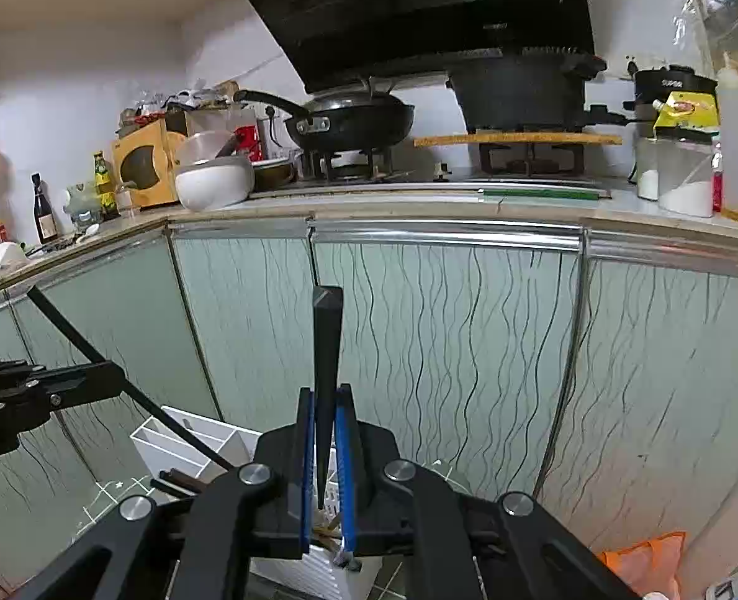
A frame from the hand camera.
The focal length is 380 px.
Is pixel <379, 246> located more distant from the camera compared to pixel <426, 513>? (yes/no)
yes
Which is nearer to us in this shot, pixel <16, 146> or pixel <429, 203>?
It looks like pixel <429, 203> is nearer.
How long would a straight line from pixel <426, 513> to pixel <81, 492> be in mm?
It's about 1022 mm.
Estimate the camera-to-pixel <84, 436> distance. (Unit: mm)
Close to 677 mm.
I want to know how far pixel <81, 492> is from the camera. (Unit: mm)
656 mm from the camera.
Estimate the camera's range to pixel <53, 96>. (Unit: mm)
867 mm, roughly.
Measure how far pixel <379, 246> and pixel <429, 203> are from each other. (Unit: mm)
Roughly 112 mm.
